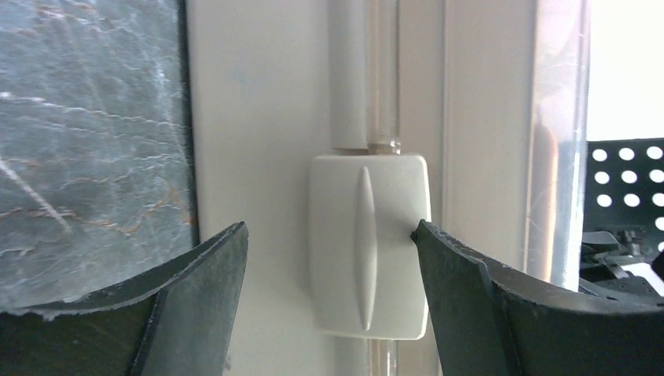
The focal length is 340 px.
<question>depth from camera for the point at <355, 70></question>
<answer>0.171m.</answer>
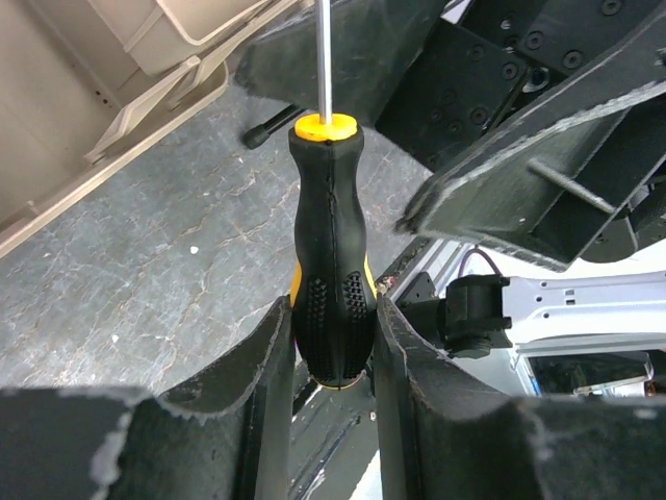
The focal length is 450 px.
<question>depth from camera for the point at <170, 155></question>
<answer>0.392m.</answer>
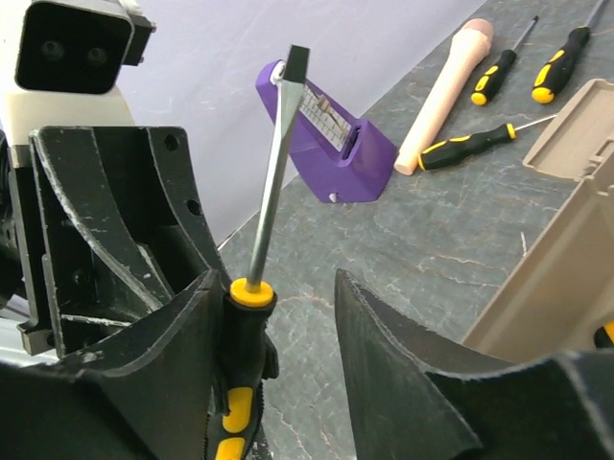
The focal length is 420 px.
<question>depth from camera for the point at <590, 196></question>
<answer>0.280m.</answer>
